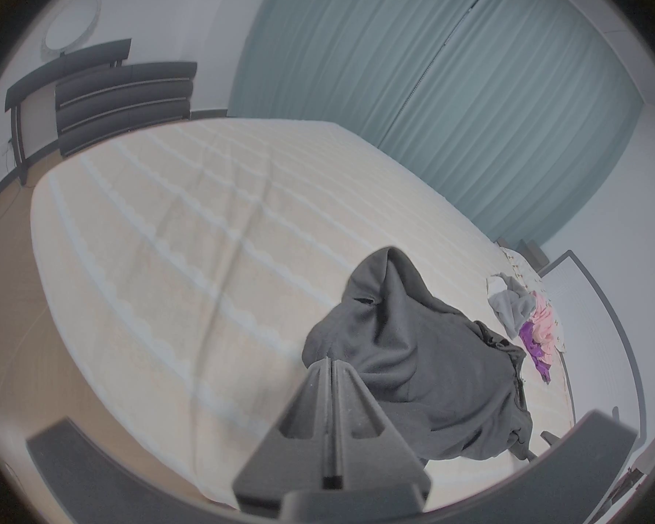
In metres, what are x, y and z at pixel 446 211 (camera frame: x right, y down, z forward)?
(0.588, -0.252, 0.830)

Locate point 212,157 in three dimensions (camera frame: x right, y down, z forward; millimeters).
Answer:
(-228, -208, 317)

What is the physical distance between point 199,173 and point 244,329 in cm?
27.7

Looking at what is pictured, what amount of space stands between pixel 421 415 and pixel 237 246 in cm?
29.3

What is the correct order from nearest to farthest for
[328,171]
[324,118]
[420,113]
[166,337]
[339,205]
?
[166,337]
[339,205]
[328,171]
[420,113]
[324,118]

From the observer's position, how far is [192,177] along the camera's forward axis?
0.855 feet

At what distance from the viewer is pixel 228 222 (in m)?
0.238

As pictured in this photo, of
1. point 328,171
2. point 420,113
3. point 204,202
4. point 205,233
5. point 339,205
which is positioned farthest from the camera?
point 420,113

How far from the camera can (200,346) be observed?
14.1 centimetres

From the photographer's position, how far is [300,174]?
1.325 ft

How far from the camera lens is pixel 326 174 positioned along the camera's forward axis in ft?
1.522

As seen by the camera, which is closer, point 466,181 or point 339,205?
point 339,205

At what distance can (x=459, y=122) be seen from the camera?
98.5 centimetres

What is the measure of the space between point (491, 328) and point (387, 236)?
0.360 meters

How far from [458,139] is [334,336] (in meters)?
1.611

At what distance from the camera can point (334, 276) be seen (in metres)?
0.260

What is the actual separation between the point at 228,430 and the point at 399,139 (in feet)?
5.520

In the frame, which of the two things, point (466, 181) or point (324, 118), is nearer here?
point (466, 181)

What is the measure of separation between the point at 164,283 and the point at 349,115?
1.672 meters

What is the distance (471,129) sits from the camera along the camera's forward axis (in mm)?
977

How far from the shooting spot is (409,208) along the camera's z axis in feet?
1.887

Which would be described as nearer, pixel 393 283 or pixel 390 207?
pixel 393 283

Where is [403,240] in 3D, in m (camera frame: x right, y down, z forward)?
(0.172, -0.048, 0.411)
